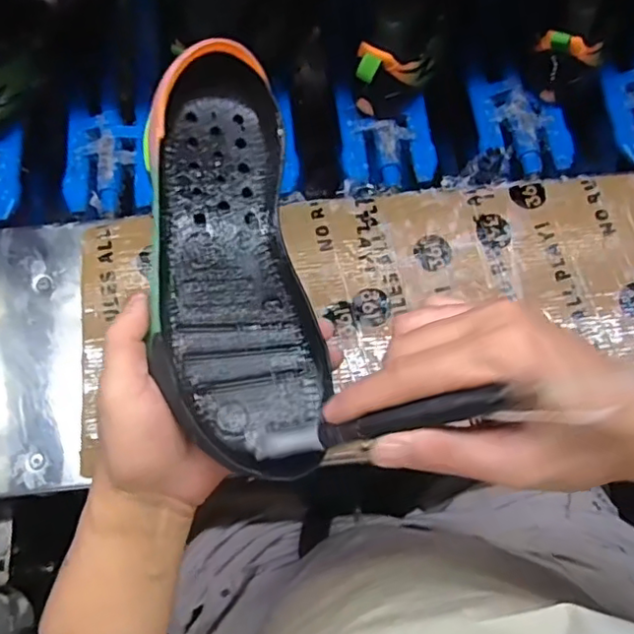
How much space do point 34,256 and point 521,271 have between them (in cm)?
43.5

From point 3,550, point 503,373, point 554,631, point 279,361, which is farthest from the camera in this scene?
point 3,550

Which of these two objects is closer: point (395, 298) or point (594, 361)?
point (594, 361)

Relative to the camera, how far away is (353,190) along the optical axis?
58.2cm

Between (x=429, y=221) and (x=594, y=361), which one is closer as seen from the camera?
(x=594, y=361)

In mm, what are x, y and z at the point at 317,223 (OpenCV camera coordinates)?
(0, -84, 543)

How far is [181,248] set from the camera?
0.347 metres

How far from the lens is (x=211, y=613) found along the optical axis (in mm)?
545

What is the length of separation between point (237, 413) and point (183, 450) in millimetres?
37

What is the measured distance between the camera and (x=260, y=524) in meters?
0.617

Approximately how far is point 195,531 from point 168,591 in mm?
285

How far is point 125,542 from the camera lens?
0.323 meters

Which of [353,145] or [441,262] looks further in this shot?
[353,145]

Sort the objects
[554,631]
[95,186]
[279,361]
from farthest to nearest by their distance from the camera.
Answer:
[95,186]
[279,361]
[554,631]

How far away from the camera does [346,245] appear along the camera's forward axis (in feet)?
1.763

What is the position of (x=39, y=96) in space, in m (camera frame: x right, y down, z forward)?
(-0.279, -0.221, 0.602)

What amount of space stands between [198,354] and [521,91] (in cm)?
48.1

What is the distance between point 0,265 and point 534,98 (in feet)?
1.818

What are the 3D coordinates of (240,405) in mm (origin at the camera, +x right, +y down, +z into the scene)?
(-43, 50, 340)

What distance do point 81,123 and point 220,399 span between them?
1.378 feet

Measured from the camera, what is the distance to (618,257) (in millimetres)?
537

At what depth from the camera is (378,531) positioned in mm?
482

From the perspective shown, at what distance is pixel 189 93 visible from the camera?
367 millimetres
